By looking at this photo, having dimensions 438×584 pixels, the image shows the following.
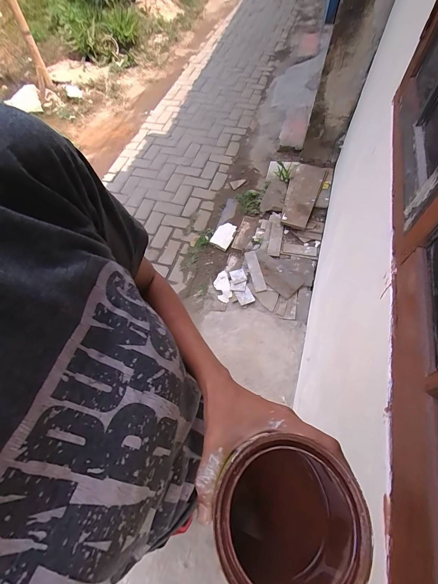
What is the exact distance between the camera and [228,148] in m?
2.474

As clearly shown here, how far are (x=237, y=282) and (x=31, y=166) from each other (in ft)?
5.020

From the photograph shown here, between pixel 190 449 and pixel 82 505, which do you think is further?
pixel 190 449

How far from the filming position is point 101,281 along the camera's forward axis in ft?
0.699

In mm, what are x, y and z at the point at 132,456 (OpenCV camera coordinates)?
(-63, 120, 209)

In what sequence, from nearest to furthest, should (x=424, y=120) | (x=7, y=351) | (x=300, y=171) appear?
(x=7, y=351) → (x=424, y=120) → (x=300, y=171)

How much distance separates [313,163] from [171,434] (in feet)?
7.486

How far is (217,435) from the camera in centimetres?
24.4

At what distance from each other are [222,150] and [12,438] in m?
2.576

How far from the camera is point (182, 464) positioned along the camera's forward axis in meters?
0.322

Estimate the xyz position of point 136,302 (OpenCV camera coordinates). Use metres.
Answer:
(-0.069, 0.009, 0.239)

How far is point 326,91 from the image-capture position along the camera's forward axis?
5.553ft

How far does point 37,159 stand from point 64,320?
104mm

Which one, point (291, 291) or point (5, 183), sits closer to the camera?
point (5, 183)

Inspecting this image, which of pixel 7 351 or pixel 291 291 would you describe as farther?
pixel 291 291

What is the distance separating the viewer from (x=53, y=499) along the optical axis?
17.5 cm

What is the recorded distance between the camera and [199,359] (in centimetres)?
31.6

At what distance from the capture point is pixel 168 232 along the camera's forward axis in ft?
6.616

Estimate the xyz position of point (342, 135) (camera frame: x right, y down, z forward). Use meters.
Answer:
(0.818, -1.041, 1.896)

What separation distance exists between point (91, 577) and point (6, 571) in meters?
0.052

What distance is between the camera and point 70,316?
18.6 centimetres

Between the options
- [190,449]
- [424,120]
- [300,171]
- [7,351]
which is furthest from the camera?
[300,171]

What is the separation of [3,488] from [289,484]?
220 millimetres
